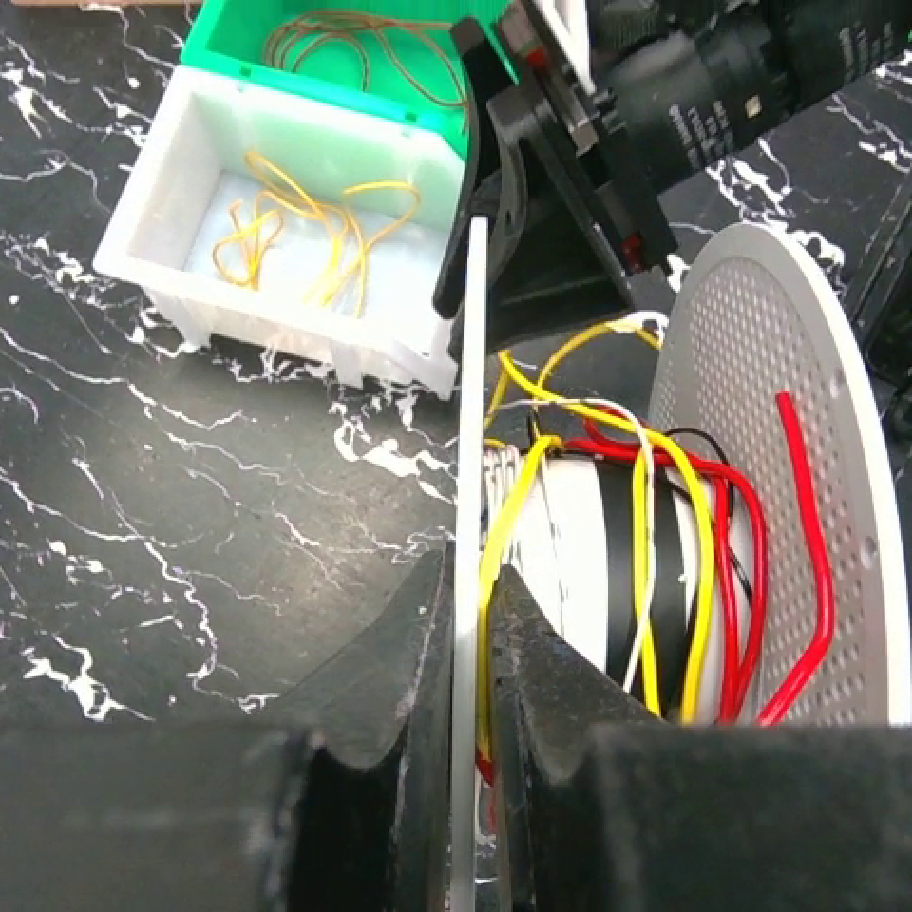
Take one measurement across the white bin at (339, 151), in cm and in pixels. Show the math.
Actual span ≈ 12.9 cm
Edge pixels: (267, 345), (331, 107)
Span in pixels = √((331 − 267)² + (345 − 107)²) = 246 px
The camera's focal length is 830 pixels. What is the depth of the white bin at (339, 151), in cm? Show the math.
Depth = focal length × actual span ÷ span in pixels = 830 × 12.9 ÷ 246 = 43.5 cm
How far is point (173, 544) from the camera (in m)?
0.440
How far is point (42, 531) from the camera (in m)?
0.435
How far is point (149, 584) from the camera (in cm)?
43.4
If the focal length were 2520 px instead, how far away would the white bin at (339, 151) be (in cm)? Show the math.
Depth = focal length × actual span ÷ span in pixels = 2520 × 12.9 ÷ 246 = 132.1 cm
